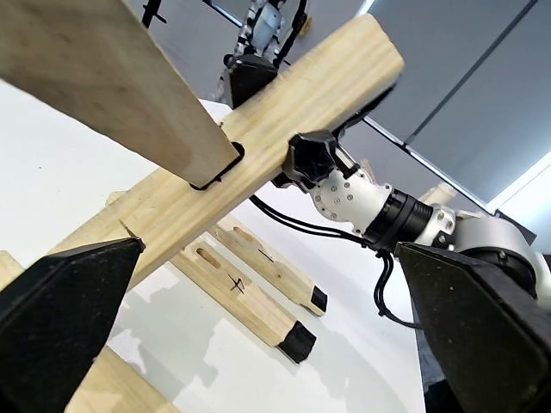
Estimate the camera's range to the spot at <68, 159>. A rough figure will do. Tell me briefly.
Around 11 inches.
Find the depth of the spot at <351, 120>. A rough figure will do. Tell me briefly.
Maybe 6 inches.
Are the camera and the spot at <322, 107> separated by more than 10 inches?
nope
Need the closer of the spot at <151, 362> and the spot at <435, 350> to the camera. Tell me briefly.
The spot at <435, 350> is closest.
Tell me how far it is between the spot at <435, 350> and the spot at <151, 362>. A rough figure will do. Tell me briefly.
~7 inches
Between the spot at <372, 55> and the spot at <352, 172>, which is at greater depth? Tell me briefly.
The farther one is the spot at <352, 172>.
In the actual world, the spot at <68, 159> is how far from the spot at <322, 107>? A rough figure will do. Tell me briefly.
About 11 inches, straight-line.
